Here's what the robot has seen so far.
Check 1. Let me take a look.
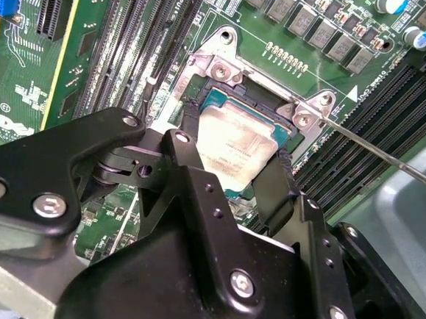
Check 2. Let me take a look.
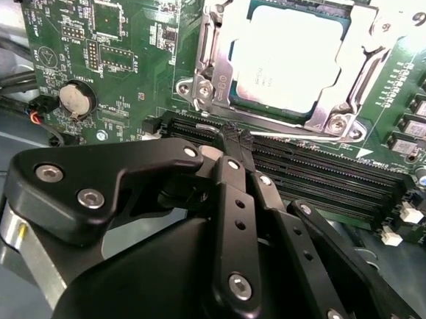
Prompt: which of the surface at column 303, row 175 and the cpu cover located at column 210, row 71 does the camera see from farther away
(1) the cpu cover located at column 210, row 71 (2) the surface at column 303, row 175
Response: (2)

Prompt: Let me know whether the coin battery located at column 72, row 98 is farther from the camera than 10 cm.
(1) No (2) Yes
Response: (2)

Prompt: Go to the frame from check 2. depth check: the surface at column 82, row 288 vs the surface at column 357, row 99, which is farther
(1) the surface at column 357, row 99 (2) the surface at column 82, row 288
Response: (1)

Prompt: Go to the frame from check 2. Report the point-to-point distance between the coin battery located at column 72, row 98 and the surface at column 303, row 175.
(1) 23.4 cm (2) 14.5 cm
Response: (2)

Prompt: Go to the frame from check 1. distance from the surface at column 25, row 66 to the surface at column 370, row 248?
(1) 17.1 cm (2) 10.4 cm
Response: (1)

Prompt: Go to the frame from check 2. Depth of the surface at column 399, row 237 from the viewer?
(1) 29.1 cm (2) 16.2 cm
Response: (2)

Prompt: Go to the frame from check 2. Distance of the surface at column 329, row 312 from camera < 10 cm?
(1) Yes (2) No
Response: (1)

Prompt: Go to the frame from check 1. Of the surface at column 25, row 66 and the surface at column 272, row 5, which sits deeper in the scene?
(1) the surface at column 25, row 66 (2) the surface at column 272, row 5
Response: (1)

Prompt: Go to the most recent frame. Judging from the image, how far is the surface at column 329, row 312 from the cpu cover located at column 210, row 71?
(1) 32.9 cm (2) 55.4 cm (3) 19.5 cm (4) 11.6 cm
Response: (4)

